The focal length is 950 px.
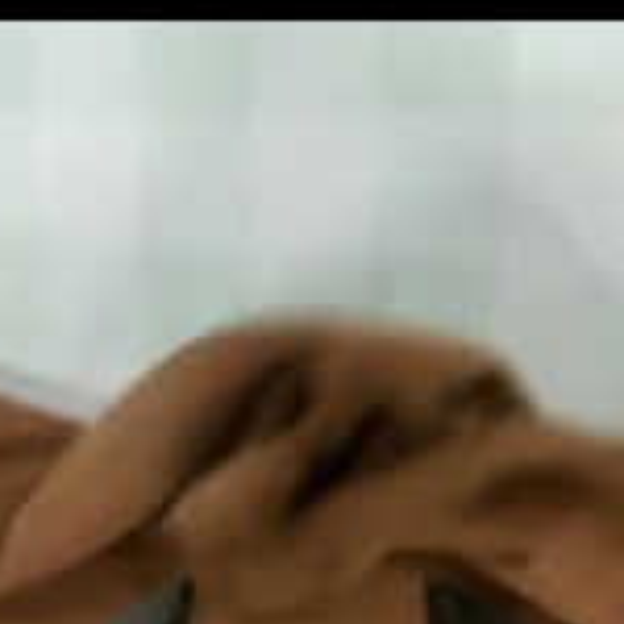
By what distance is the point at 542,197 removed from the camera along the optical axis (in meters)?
0.284

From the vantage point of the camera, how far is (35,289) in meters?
0.353

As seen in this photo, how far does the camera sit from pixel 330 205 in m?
0.308

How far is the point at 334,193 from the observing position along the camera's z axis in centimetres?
30.7

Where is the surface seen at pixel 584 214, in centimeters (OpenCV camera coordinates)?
(7.8, -2.8, 28.0)

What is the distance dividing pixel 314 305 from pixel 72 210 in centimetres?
9.7

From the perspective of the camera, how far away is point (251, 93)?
0.314m

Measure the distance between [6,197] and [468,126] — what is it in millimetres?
170

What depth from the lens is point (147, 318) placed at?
1.104 ft

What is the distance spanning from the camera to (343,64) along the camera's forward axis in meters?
0.302

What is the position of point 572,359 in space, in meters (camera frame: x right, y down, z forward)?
(0.077, 0.014, 0.284)

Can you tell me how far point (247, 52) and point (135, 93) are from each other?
43 millimetres

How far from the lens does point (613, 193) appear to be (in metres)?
0.276

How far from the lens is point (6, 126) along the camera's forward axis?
350 mm

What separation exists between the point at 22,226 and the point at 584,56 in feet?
0.656

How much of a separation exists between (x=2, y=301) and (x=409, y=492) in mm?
197

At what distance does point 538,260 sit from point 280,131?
9.1cm

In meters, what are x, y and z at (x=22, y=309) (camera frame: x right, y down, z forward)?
(-0.108, -0.001, 0.356)
